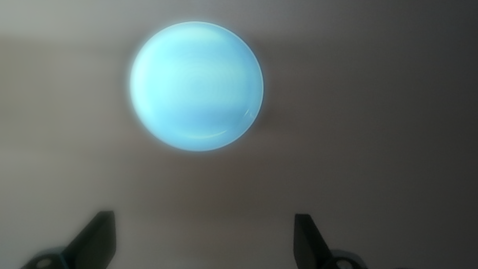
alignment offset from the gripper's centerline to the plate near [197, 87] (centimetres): left 3.0, then up 6.0
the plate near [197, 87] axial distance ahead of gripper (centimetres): 28.7
